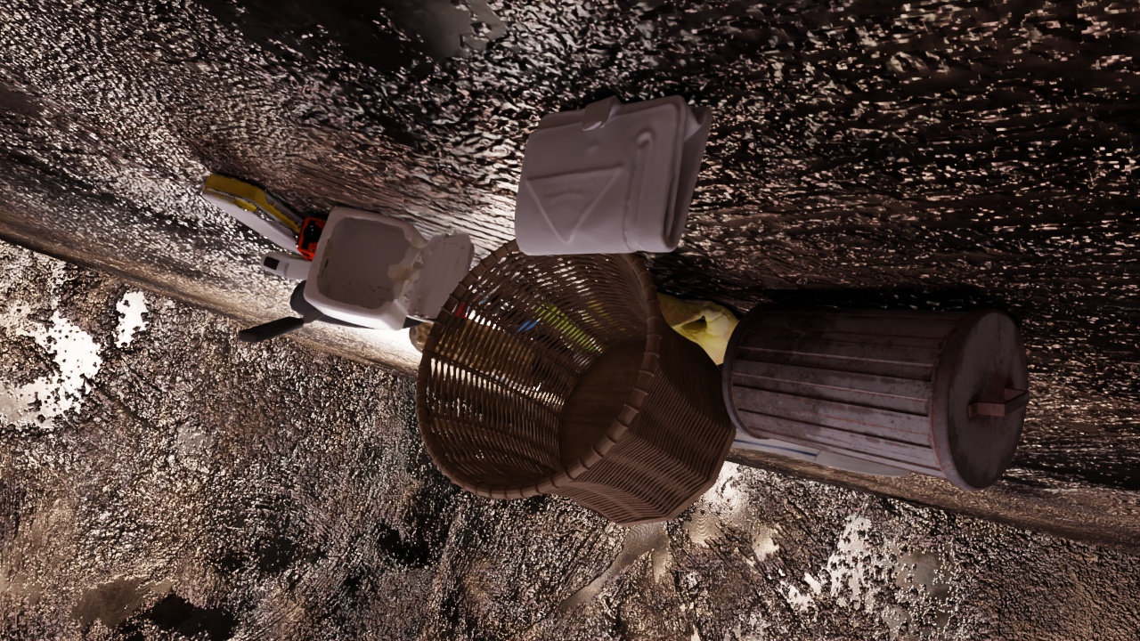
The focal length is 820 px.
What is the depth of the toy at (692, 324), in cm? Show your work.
Opposite edges: (656, 293), (726, 349)
Real size across the line of sight: about 9.3 cm
Size in pixels = sqrt((726 - 656)^2 + (349 - 293)^2) = 90 px
Depth = focal length * real size / size in pixels = 820 * 9.3 / 90 = 84.7 cm
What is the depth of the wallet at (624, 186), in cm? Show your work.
Opposite edges: (521, 172), (698, 172)
Real size across the line of sight: about 9.5 cm
Size in pixels = 698 - 521 = 177 px
Depth = focal length * real size / size in pixels = 820 * 9.5 / 177 = 44.0 cm
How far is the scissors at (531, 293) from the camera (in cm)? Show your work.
Opposite edges: (460, 312), (585, 335)
Real size across the line of sight: about 13.7 cm
Size in pixels = sqrt((585 - 460)^2 + (335 - 312)^2) = 127 px
Depth = focal length * real size / size in pixels = 820 * 13.7 / 127 = 88.5 cm
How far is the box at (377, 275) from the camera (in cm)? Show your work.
Opposite edges: (318, 240), (467, 274)
Real size across the line of sight: about 14.9 cm
Size in pixels = sqrt((467 - 318)^2 + (274 - 240)^2) = 153 px
Depth = focal length * real size / size in pixels = 820 * 14.9 / 153 = 79.9 cm
